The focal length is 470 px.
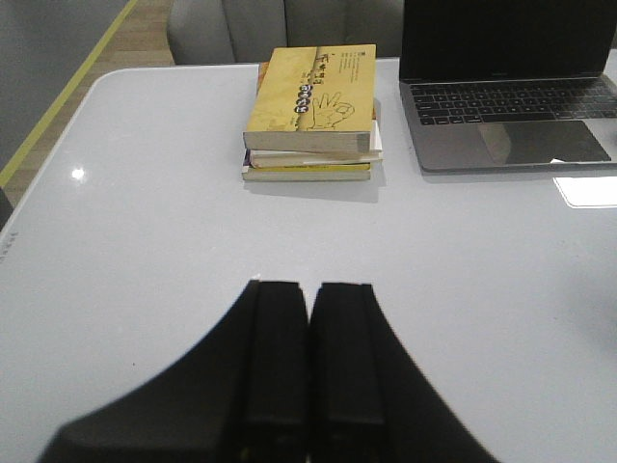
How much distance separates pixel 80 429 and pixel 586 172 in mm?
614

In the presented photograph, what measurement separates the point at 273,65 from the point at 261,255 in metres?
0.297

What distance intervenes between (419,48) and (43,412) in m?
0.621

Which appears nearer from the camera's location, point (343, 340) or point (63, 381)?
point (343, 340)

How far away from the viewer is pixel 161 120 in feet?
2.222

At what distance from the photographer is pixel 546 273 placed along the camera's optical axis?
0.456 metres

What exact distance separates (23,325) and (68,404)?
0.336 feet

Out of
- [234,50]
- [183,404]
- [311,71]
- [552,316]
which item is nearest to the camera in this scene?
[183,404]

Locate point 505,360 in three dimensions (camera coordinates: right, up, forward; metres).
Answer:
(0.162, -0.124, 0.394)

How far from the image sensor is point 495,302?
435 millimetres

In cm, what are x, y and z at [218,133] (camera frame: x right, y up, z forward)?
(-12.5, 10.5, 64.9)

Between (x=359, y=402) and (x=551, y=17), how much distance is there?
2.409 feet

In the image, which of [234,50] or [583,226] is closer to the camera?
[583,226]

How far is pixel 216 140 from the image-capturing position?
2.092ft

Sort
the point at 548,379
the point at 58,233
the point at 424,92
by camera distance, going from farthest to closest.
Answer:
1. the point at 424,92
2. the point at 58,233
3. the point at 548,379

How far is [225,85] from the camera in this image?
29.21 inches

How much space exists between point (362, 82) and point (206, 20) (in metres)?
0.485

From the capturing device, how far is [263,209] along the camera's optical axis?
1.760 ft

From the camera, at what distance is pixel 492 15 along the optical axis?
2.165 feet

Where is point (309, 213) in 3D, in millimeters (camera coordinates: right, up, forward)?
(1, -4, 528)

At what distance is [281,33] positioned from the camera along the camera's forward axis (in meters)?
1.039

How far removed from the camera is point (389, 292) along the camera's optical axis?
447 millimetres
